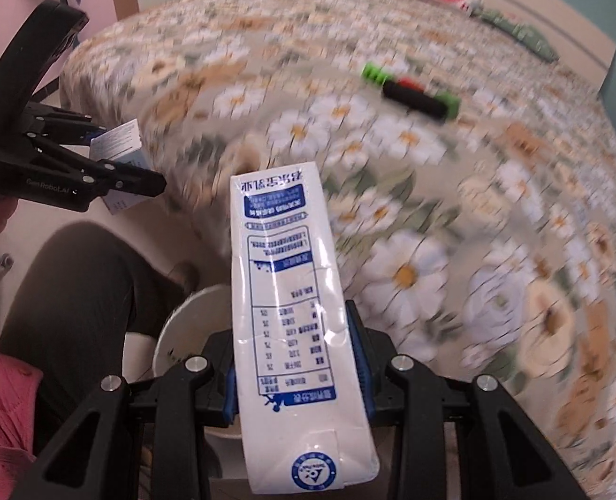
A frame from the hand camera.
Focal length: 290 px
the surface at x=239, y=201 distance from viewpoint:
110 millimeters
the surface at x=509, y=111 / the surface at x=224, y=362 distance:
583 millimeters
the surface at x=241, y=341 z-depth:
84 millimeters
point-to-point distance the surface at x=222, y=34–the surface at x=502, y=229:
585 millimeters
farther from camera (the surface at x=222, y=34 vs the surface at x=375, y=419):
The surface at x=222, y=34
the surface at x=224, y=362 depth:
82 millimeters
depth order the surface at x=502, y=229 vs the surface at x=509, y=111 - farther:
The surface at x=509, y=111
